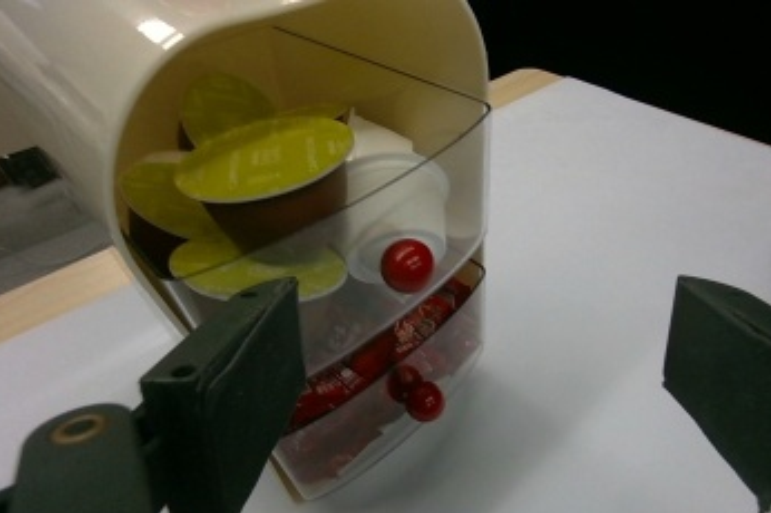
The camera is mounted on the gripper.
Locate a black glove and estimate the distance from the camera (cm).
I'd need a view that shows the black glove, and this one doesn't.
Find a small red knob. Give the pixel, then the depth in cm.
(406, 264), 14.7 cm
Find the dispenser. Give the pixel, then the depth in cm.
(310, 146), 15.8 cm
